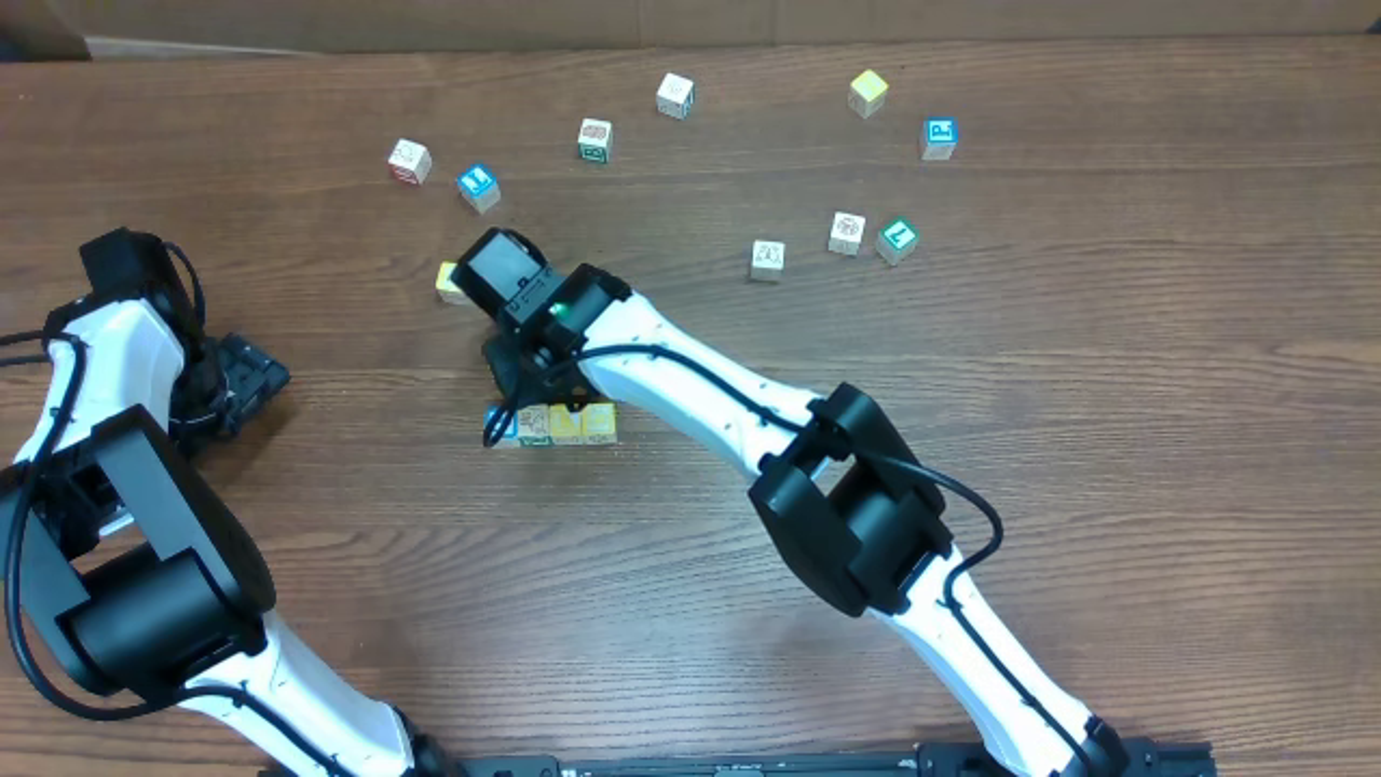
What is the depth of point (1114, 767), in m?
0.682
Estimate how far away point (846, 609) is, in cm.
60.5
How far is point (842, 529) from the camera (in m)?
0.567
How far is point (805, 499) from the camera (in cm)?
55.1
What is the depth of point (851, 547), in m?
0.572
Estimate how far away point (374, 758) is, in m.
0.640
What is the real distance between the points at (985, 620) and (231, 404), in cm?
61.1
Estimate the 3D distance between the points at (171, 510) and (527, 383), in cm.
39.0
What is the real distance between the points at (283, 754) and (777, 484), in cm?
34.0
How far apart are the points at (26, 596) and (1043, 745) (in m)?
0.601
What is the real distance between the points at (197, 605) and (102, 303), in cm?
26.3
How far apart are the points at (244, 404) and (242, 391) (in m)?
0.012
